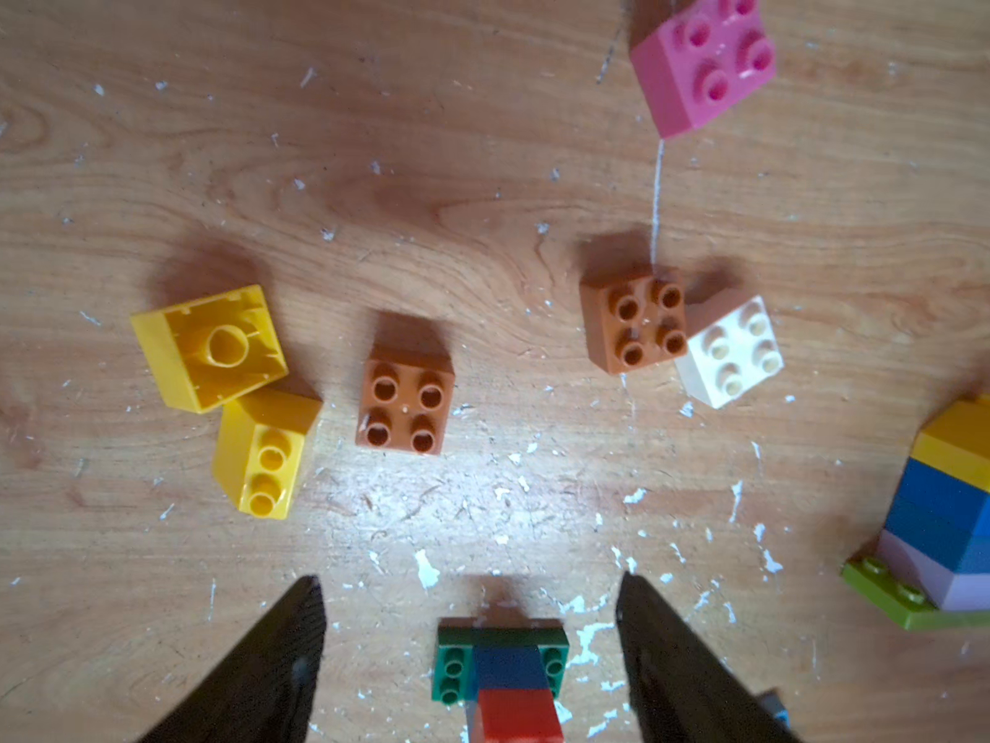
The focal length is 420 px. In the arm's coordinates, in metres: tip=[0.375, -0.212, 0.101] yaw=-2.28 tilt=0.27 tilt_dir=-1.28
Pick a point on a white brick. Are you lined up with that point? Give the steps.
White brick: pixel (729, 350)
Where the gripper would land: (440, 459)
Gap right in the image ≈ 0.108 m
Gap up in the image ≈ 0.036 m
Image right, in the arm's axes = (cos(yaw), sin(yaw)) = (cos(-2.28), sin(-2.28)) = (-0.651, -0.759)
Image up, in the arm's axes = (-sin(yaw), cos(yaw)) = (0.759, -0.651)
Move = gap right × image right + gap up × image up = 0.108 × (-0.651, -0.759) + 0.036 × (0.759, -0.651) = (-0.043, -0.105) m
New position = tip + move = (0.375, -0.212) + (-0.043, -0.105) = (0.332, -0.317) m
Distance to move = √((-0.043)² + (-0.105)²) = 0.113 m
Lined up (within 0.02 m)? 0.113 ≥ 0.02, so no
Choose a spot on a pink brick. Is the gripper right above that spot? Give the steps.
Pink brick: pixel (701, 64)
Where the gripper would land: (440, 459)
Gap right in the image ≈ 0.086 m
Gap up in the image ≈ 0.125 m
Image right, in the arm's axes = (cos(yaw), sin(yaw)) = (cos(-2.28), sin(-2.28)) = (-0.651, -0.759)
Image up, in the arm's axes = (-sin(yaw), cos(yaw)) = (0.759, -0.651)
Move = gap right × image right + gap up × image up = 0.086 × (-0.651, -0.759) + 0.125 × (0.759, -0.651) = (0.039, -0.147) m
New position = tip + move = (0.375, -0.212) + (0.039, -0.147) = (0.414, -0.359) m
Distance to move = √(0.039² + (-0.147)²) = 0.152 m
Lined up (within 0.02 m)? 0.152 ≥ 0.02, so no
